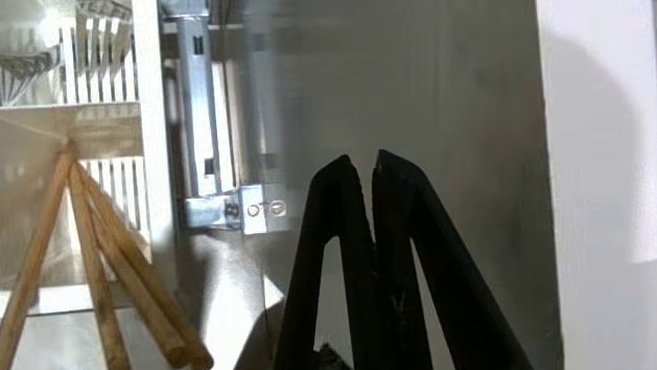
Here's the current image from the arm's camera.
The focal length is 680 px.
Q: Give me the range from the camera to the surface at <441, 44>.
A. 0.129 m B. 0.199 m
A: A. 0.129 m
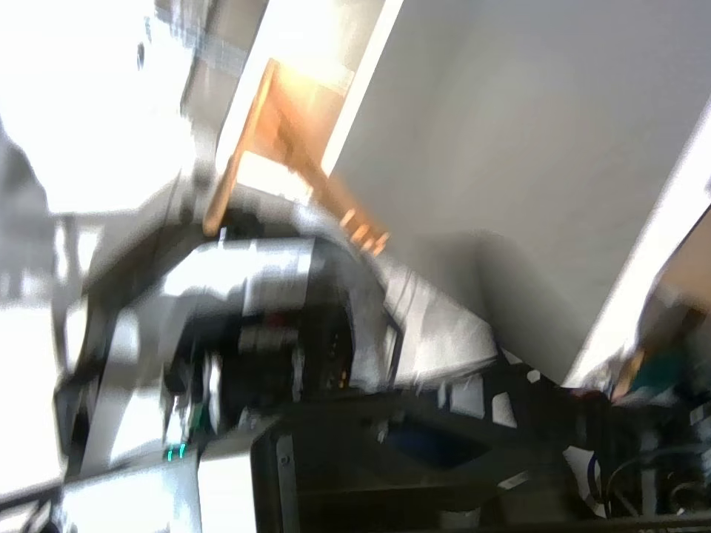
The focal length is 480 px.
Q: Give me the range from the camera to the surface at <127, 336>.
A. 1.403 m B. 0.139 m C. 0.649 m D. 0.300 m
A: C. 0.649 m
